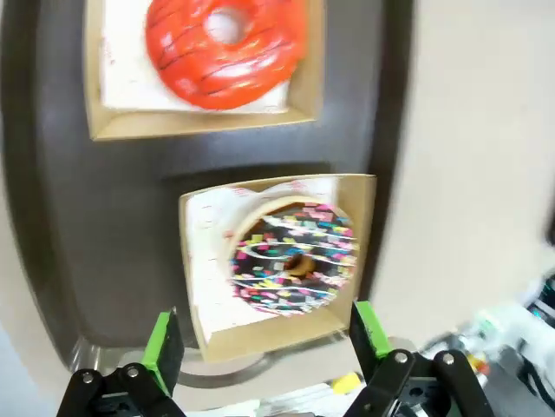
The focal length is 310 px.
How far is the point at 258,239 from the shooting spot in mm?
209

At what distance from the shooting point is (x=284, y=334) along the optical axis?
0.268m

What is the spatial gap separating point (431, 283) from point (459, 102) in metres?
0.227

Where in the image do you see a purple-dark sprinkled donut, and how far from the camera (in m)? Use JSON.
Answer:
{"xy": [294, 257], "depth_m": 0.228}

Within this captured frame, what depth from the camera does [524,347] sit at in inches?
23.64

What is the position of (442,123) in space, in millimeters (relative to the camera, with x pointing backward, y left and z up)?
(-282, -176, 94)

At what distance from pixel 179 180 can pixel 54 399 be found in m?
0.282

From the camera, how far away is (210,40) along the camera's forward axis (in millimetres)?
149

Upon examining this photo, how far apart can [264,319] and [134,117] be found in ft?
0.664

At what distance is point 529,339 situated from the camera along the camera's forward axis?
59.4cm

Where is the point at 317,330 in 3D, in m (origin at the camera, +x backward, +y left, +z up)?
(-0.272, -0.042, -0.105)

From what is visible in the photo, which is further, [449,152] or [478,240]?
[478,240]

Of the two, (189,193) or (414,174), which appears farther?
(414,174)

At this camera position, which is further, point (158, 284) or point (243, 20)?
point (158, 284)

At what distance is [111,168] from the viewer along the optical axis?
19.7 centimetres

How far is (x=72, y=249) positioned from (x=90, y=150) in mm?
77

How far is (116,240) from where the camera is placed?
0.216 meters

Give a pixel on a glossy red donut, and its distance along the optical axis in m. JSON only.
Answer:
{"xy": [224, 48], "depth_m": 0.153}

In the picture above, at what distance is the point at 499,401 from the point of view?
236.7 cm
